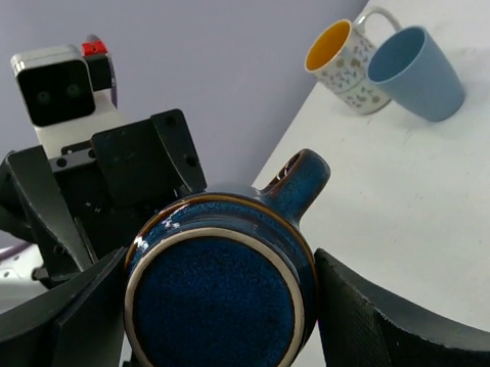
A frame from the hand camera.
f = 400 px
Q: Which side of the light blue cup, left or right, should a spoon go if it must sit between the light blue cup and the dark mug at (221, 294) in the picture?
A: left
Q: Suppose the light blue cup stays put and the dark mug is blown toward it. Would the dark mug drift to the right in the photo?
A: yes
Q: If y increases upward from the bottom of the image, is the y of the light blue cup minus the y of the dark mug negative or positive?
A: positive
Q: With focus locked on the dark mug, does the light blue cup sit behind the focus or in front of the focus?
A: behind the focus
Q: Would the lens need a shorter focus distance for the light blue cup than for the dark mug?
A: no
